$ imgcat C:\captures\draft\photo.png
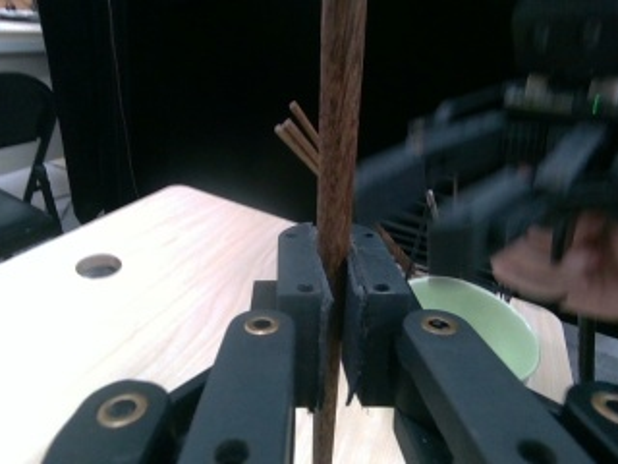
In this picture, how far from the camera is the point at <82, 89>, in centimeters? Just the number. 131
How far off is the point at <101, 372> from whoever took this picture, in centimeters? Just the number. 35
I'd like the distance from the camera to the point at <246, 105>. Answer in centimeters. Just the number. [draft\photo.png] 125
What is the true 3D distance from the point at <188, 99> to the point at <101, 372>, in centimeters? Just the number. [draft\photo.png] 115
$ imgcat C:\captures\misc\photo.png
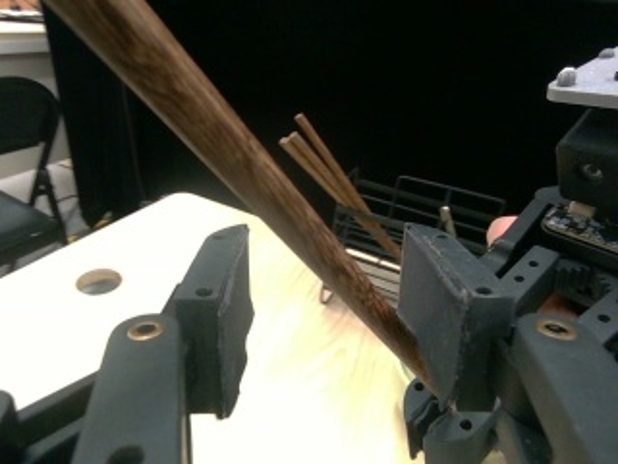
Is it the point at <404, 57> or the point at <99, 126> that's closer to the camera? point at <404, 57>
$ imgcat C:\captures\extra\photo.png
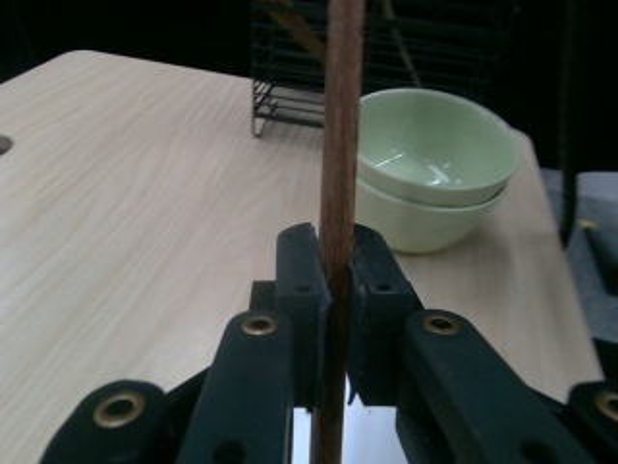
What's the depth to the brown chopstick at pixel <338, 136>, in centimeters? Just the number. 8
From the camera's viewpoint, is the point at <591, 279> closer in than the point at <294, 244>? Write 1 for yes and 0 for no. 0
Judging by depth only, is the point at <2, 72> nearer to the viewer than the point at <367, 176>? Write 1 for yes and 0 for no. 0
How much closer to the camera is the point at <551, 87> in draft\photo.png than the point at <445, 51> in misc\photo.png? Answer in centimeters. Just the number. 71
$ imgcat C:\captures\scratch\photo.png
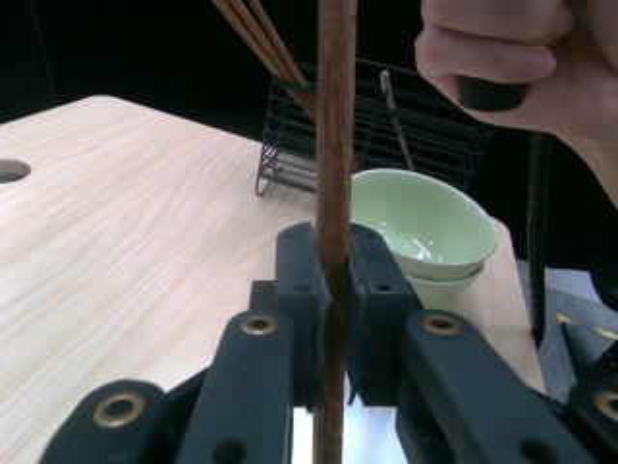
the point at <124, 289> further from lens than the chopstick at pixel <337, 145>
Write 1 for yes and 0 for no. 1
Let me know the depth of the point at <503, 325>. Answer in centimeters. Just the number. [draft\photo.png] 38
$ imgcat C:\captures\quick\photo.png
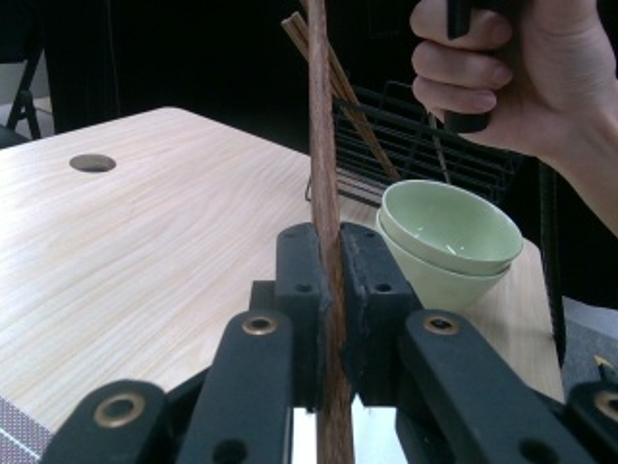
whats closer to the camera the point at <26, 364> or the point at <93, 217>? point at <26, 364>
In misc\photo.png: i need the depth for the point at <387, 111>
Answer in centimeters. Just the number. 101
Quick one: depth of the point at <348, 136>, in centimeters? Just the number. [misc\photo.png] 109
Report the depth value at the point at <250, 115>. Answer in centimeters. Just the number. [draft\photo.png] 126
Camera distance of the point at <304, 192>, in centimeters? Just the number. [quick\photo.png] 53
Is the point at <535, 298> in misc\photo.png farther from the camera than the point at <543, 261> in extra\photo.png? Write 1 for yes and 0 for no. 0
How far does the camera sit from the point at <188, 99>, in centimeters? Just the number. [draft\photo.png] 134
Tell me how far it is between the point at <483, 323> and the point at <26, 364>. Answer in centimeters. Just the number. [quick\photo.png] 36
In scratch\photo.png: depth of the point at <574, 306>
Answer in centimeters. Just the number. 164
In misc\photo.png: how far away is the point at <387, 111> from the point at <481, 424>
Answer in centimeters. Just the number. 97
